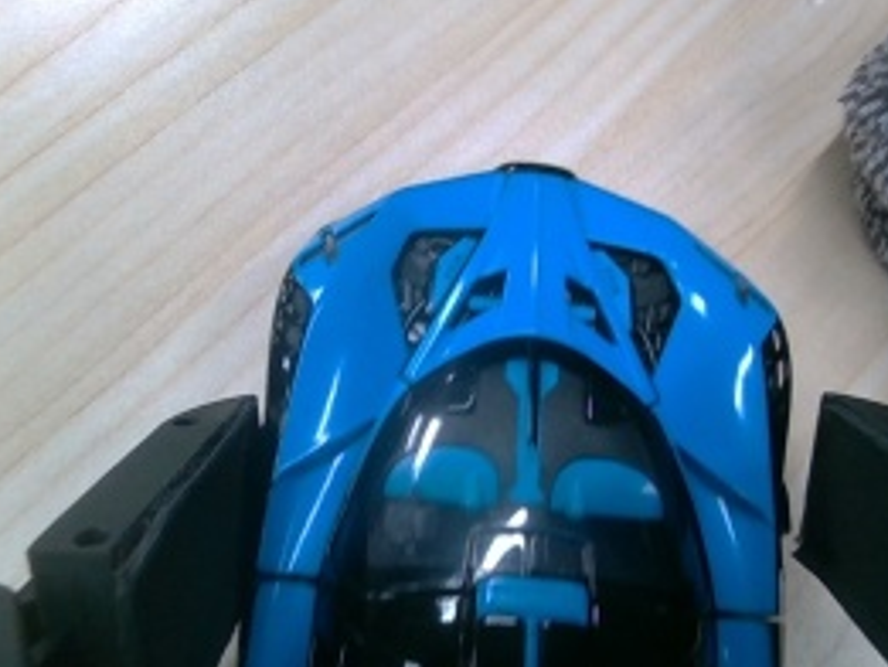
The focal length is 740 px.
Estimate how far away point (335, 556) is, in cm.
7.5
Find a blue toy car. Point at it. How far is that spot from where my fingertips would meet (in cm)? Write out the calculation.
Where the fingertips would meet: pixel (530, 434), depth ~ 11.2 cm
Blue toy car: pixel (508, 644), depth ~ 6.7 cm
Ahead = object depth - fingertip depth = 6.7 - 11.2 = -4.5 cm
Right of the fingertips ~ -0.6 cm
Down from the fingertips ~ 1.7 cm
Straight-line distance = sqrt(ahead**2 + right**2 + down**2) = sqrt((-4.5)**2 + (-0.6)**2 + 1.7**2) = 4.8 cm
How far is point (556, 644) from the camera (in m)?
0.068
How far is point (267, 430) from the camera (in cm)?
8.3
